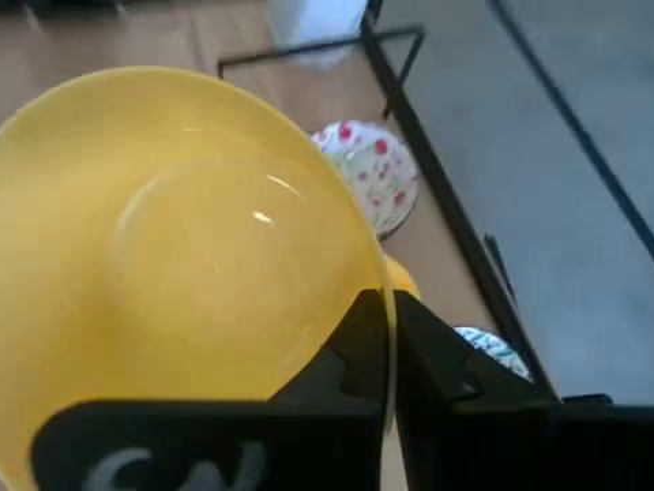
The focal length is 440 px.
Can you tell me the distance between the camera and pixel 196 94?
0.121 metres

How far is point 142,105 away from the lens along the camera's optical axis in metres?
0.127

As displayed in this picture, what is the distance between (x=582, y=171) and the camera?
1663 millimetres

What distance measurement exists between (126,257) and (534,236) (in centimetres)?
157.1

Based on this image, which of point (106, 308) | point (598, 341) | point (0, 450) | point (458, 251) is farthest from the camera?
point (598, 341)

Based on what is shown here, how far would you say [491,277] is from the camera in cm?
53.8

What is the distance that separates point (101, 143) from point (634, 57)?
251.8 cm

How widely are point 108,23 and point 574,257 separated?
1.498 metres

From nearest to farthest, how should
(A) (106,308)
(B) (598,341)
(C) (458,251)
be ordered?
(A) (106,308), (C) (458,251), (B) (598,341)

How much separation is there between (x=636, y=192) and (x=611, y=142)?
0.236m

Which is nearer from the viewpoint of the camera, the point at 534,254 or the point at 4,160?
the point at 4,160

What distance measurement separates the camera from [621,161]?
170.9 cm

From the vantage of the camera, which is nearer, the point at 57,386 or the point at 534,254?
the point at 57,386

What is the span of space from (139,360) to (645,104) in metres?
2.342

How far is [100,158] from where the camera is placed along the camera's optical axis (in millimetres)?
138

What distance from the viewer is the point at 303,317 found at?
14.9 cm

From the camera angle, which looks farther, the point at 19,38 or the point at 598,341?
the point at 598,341

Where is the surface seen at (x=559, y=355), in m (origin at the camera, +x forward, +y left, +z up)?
(1.347, -0.724, -0.342)

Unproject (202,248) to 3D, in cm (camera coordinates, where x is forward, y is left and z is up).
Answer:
(15.3, 4.3, -0.1)

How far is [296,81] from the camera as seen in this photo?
2.160 ft

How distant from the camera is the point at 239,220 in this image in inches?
5.94

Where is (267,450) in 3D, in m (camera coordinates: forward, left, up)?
(0.036, 0.005, -0.017)

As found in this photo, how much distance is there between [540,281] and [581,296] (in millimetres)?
150
